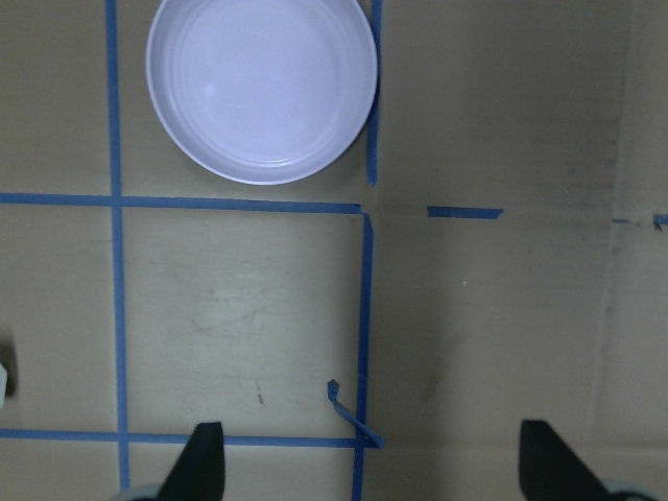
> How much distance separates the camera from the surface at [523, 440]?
14.4 cm
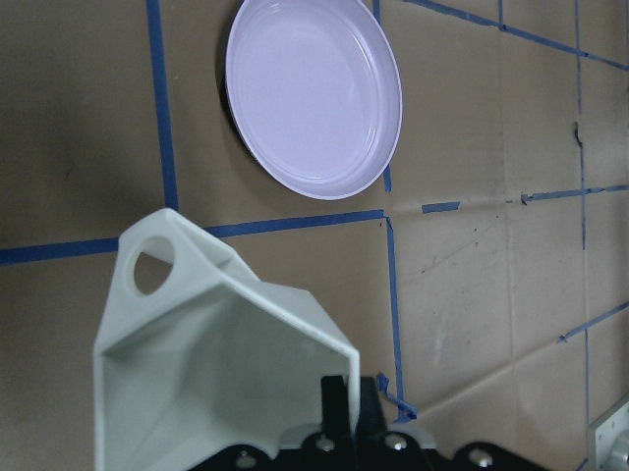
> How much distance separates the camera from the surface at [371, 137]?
46.8 cm
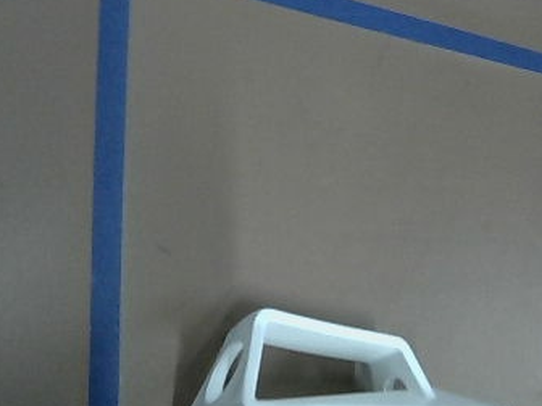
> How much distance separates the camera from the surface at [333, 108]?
28.5 cm
